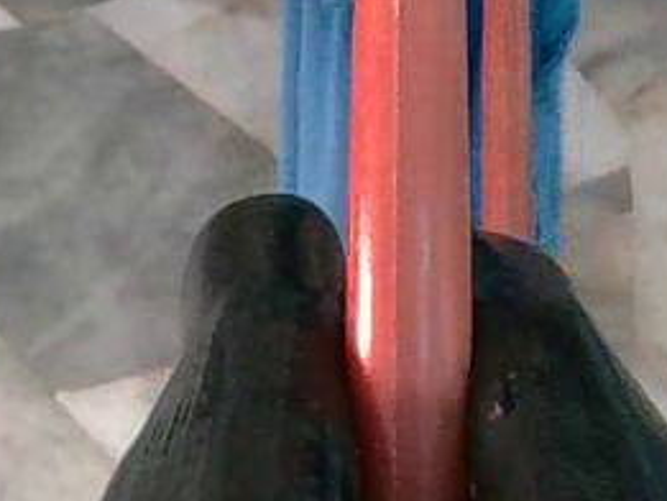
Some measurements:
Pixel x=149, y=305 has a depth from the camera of 92.5 cm.
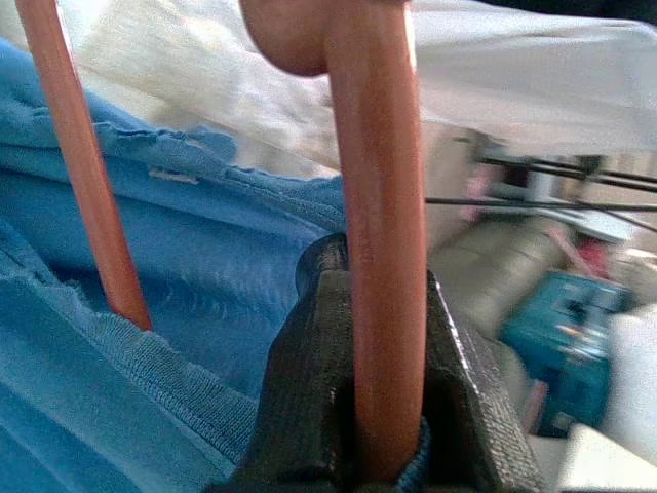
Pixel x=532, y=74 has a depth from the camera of 52.8 cm.
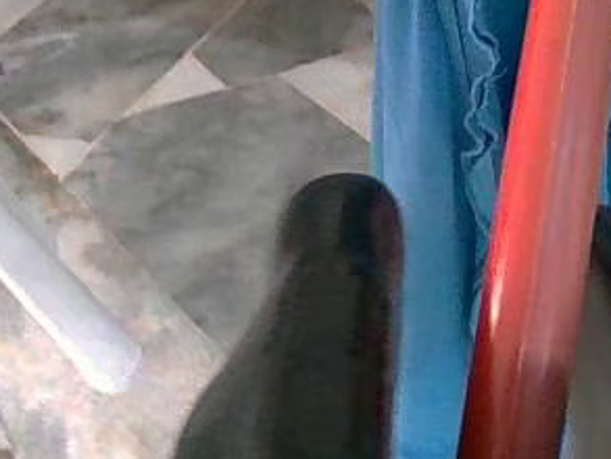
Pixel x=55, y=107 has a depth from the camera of 122.4 cm.
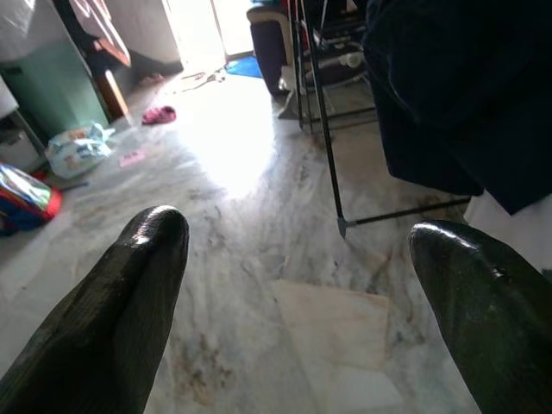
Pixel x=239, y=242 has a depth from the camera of 117.8 cm.
